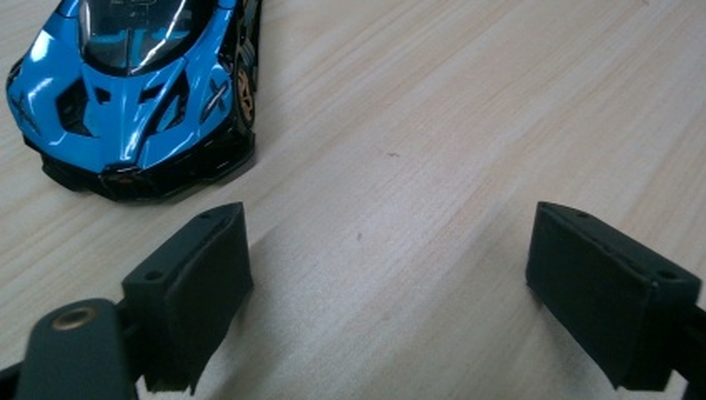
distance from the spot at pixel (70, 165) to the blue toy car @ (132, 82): 3.2 centimeters.
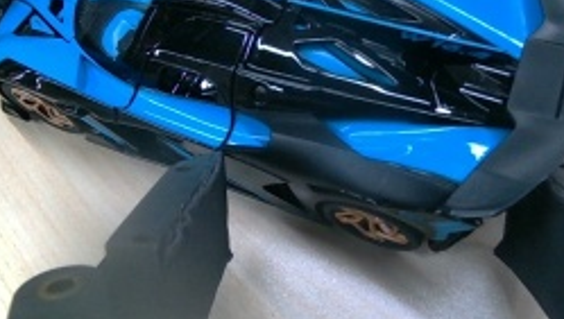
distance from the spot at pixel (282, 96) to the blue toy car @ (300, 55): 0.9 centimeters.
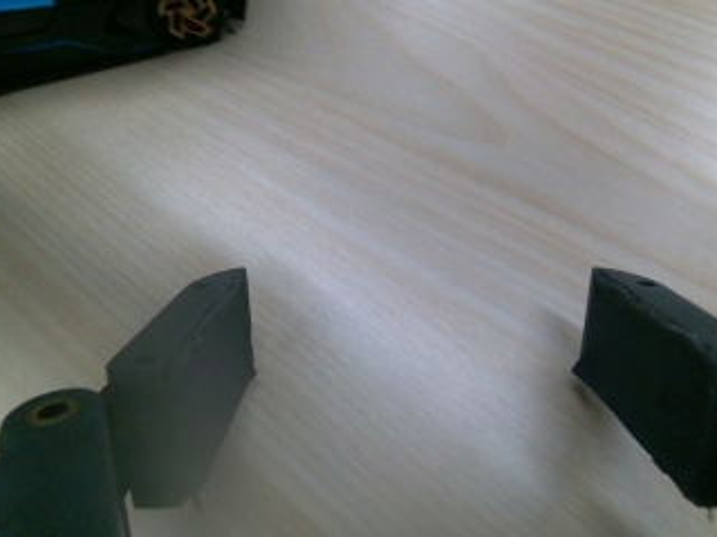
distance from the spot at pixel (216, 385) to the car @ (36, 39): 13.0 centimeters.
